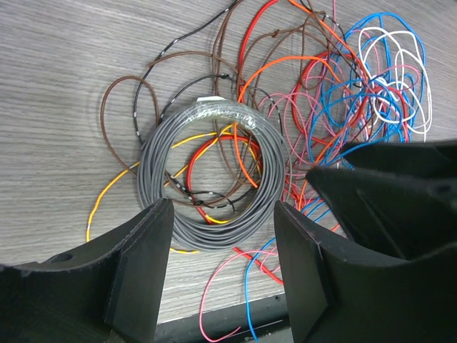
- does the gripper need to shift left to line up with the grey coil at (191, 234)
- Yes
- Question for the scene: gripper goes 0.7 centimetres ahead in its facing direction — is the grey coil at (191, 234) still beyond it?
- Yes
